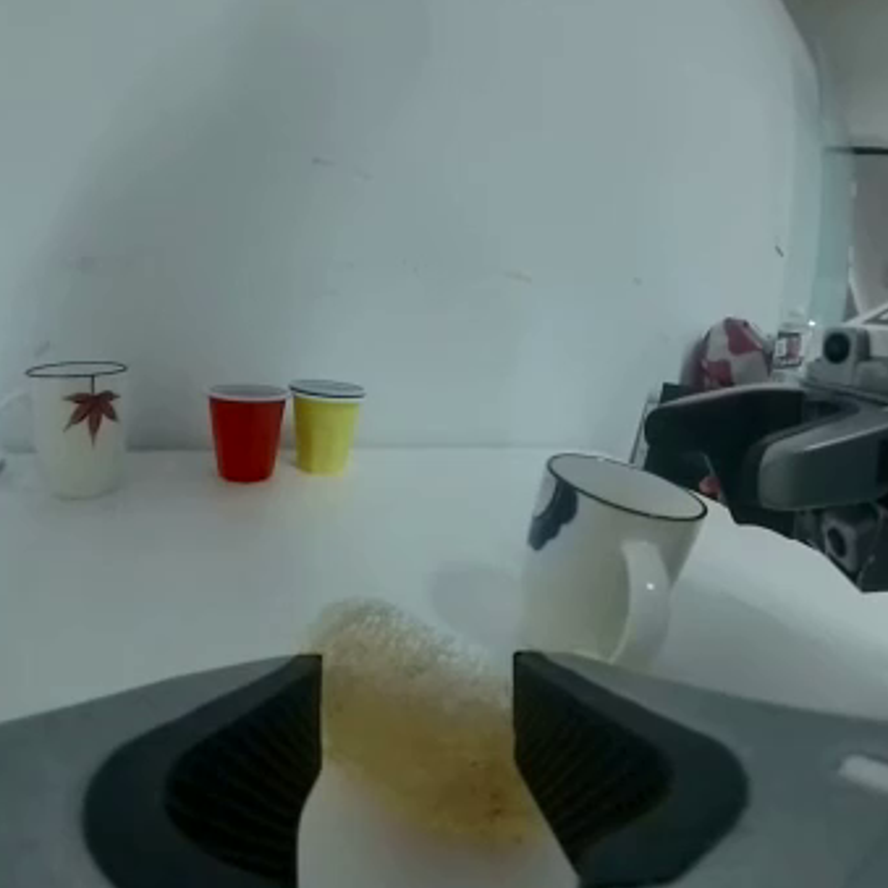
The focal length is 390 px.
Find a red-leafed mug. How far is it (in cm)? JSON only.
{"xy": [77, 430], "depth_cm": 22.7}
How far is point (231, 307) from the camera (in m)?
0.363
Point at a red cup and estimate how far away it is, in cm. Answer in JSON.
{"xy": [244, 436], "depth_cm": 31.5}
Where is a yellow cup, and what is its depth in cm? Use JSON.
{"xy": [326, 430], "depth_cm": 36.0}
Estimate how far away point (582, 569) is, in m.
0.158
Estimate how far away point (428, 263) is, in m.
0.439
